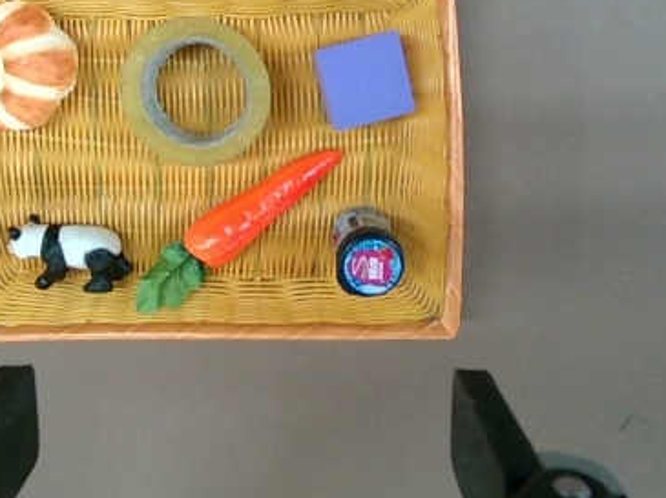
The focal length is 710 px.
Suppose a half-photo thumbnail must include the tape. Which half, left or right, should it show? Left.
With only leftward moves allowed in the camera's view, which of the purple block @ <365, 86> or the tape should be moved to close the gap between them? The purple block.
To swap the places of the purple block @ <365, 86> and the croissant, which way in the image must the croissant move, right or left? Right.
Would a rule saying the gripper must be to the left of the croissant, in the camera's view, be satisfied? No.
